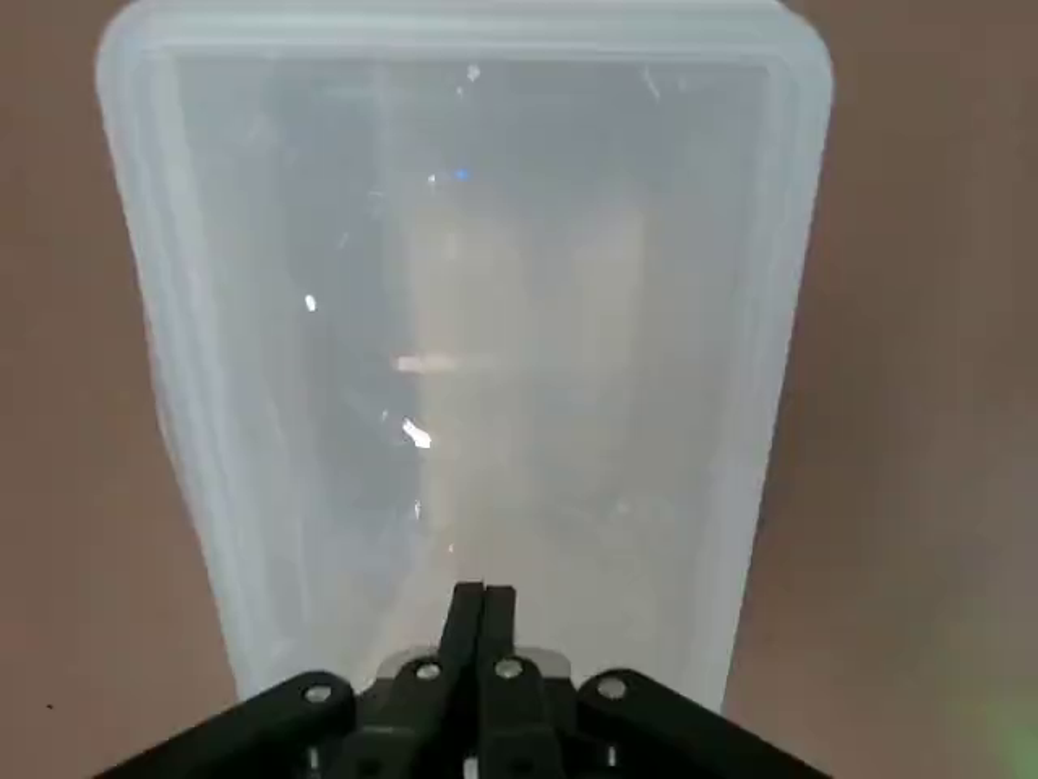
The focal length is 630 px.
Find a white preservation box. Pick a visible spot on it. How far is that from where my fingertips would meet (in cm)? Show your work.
Where the fingertips would meet: pixel (486, 612), depth ≈ 15.6 cm
White preservation box: pixel (471, 250), depth ≈ 24.0 cm
Ahead = object depth - fingertip depth = 24.0 - 15.6 = 8.4 cm
Right of the fingertips ≈ -1.1 cm
Down from the fingertips ≈ -10.9 cm
Distance = √(ahead² + right² + down²) = √(8.4² + (-1.1)² + (-10.9)²) = 13.8 cm
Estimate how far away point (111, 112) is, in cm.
22.4
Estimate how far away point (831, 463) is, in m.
0.308
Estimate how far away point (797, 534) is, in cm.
32.4
